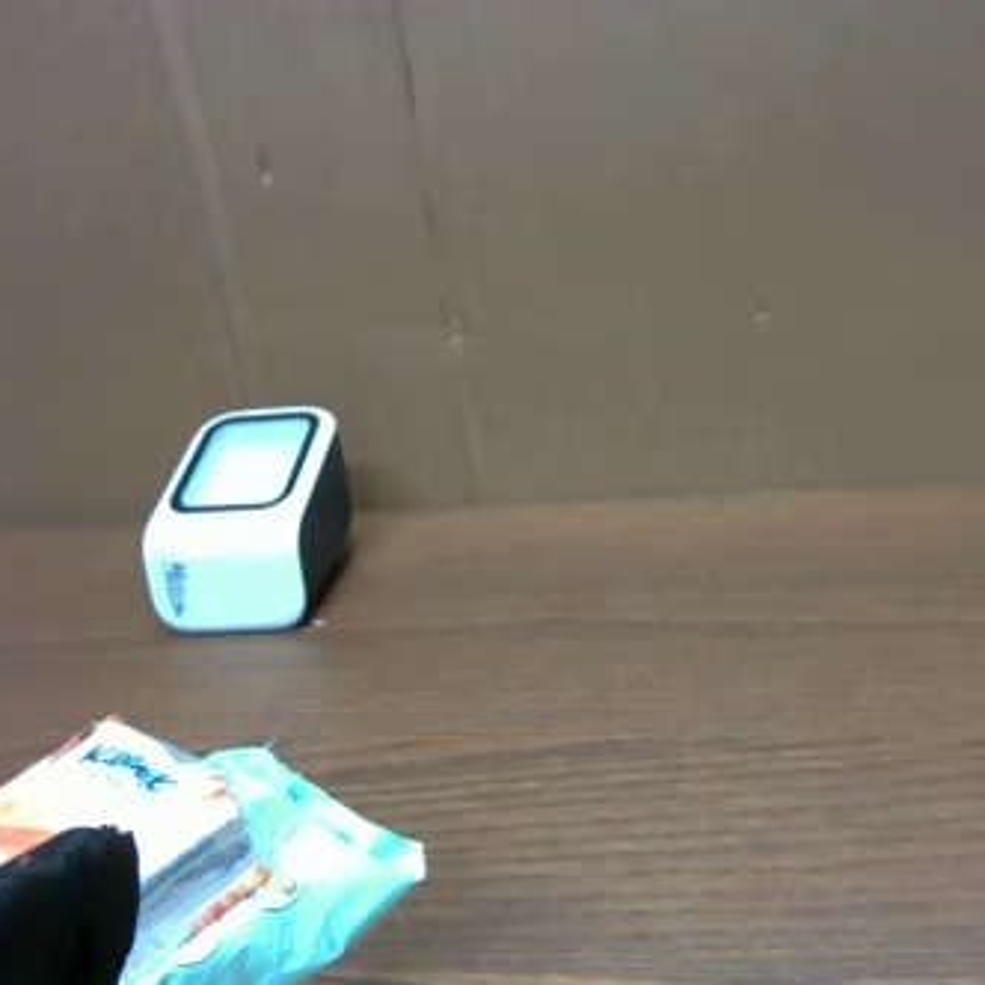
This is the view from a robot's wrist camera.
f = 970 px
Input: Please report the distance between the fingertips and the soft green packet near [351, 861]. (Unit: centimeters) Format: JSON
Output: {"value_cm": 12.9}
